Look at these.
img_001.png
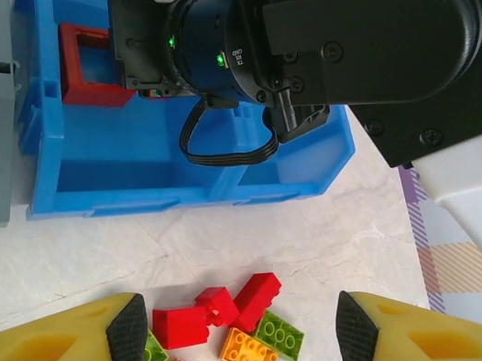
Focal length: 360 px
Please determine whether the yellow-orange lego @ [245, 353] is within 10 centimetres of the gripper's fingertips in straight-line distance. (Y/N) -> N
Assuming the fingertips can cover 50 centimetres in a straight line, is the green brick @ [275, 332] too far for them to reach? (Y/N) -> N
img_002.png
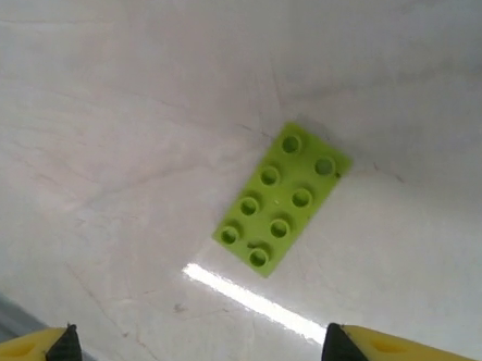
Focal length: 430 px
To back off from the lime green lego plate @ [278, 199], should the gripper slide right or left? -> Left
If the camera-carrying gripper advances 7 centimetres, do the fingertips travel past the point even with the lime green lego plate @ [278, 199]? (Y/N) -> N
